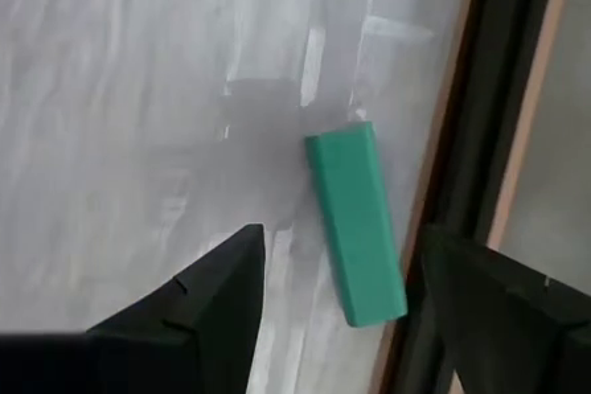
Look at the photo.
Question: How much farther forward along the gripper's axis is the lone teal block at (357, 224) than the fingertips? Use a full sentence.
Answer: The gripper's remaining advance to be level with the lone teal block at (357, 224) is 5.3 centimeters.

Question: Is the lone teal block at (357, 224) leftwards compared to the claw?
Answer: no

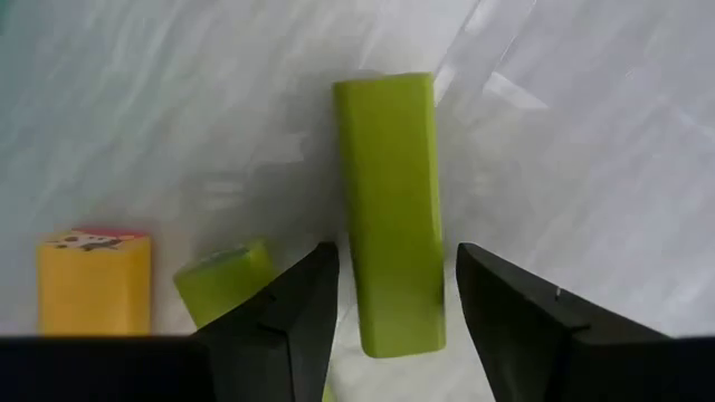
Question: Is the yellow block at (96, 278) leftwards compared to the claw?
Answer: yes

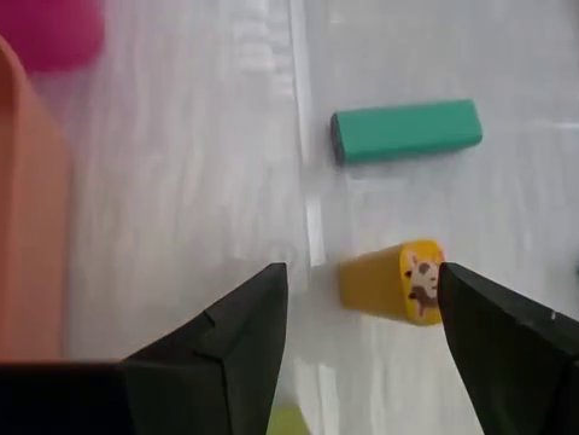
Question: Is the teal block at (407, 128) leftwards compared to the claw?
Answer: no

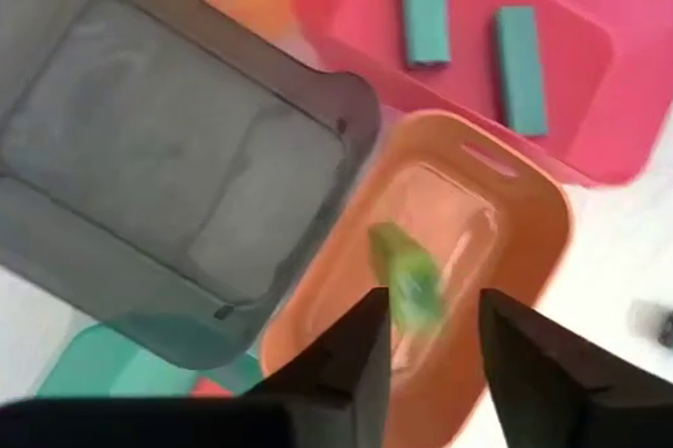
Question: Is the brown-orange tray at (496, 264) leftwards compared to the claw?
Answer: no

